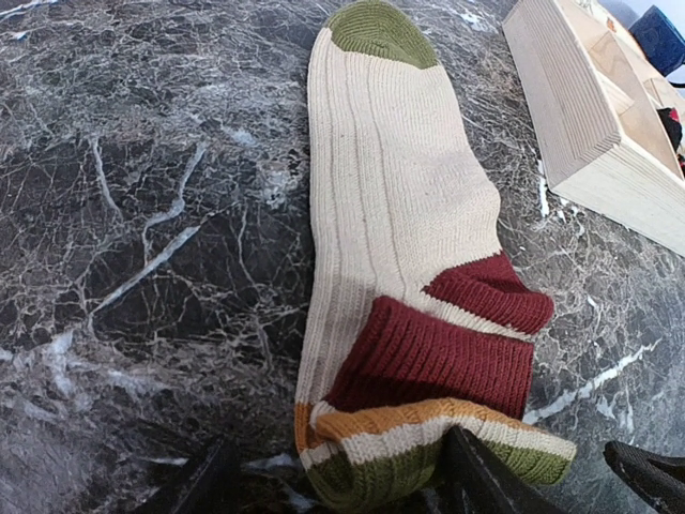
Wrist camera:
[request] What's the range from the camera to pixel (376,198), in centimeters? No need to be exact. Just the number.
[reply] 13
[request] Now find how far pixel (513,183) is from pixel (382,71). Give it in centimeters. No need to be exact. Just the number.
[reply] 8
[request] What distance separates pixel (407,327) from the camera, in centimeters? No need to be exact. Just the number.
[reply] 10
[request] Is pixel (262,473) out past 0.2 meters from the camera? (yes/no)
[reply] No
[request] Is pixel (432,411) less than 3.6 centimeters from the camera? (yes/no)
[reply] No
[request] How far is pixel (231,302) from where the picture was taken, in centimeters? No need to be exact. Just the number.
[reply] 11
